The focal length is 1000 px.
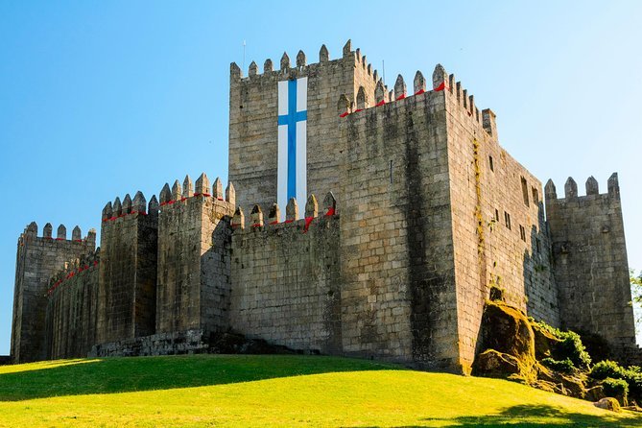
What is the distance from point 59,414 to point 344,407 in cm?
722

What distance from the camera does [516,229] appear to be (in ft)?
140

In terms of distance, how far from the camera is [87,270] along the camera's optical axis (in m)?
47.5

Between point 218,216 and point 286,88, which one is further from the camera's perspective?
point 286,88

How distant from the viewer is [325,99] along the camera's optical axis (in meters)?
50.4

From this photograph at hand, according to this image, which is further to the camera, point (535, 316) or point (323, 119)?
point (323, 119)

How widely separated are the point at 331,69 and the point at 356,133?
13.7 meters

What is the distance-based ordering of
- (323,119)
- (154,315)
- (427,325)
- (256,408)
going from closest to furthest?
(256,408), (427,325), (154,315), (323,119)

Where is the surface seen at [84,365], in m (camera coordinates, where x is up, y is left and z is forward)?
(-5.06, 7.90, 33.44)

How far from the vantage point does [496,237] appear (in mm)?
39500

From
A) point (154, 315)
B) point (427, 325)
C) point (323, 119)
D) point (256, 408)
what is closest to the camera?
point (256, 408)

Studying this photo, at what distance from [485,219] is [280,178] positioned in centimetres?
1453

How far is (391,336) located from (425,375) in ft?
12.5

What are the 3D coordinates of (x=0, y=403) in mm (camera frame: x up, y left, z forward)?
(-4904, 8294, 25859)

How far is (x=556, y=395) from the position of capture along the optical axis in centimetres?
3180

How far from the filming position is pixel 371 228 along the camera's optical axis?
119ft

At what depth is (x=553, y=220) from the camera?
47375mm

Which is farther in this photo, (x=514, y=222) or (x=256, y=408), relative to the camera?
(x=514, y=222)

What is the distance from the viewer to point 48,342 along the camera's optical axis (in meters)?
53.9

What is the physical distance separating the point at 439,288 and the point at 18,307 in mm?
32276

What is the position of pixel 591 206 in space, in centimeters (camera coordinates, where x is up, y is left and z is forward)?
(33, -1257, 4641)

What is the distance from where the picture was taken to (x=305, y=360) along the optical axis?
33.5m

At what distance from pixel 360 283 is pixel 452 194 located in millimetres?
4590
